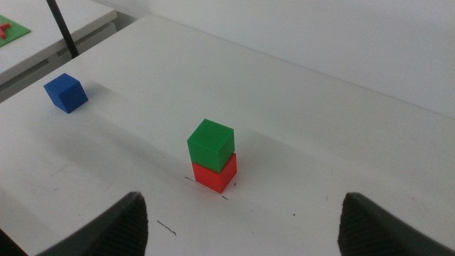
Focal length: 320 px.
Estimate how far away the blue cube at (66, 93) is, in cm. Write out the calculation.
Actual span ≈ 6.8 cm
Opposite edges: (57, 77), (76, 108)
Span in pixels = √((76 − 57)² + (108 − 77)²) = 36 px
Depth = focal length × actual span ÷ span in pixels = 320 × 6.8 ÷ 36 = 60.4 cm
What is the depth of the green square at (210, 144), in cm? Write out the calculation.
Actual span ≈ 6.8 cm
Opposite edges: (190, 136), (232, 153)
Span in pixels = √((232 − 190)² + (153 − 136)²) = 45 px
Depth = focal length × actual span ÷ span in pixels = 320 × 6.8 ÷ 45 = 48.4 cm
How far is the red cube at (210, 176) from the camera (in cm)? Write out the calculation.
Actual span ≈ 6.7 cm
Opposite edges: (196, 180), (236, 171)
Span in pixels = √((236 − 196)² + (180 − 171)²) = 41 px
Depth = focal length × actual span ÷ span in pixels = 320 × 6.7 ÷ 41 = 52.3 cm
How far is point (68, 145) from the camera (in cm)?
59.0
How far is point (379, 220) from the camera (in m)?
0.092
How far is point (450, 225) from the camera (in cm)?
45.7
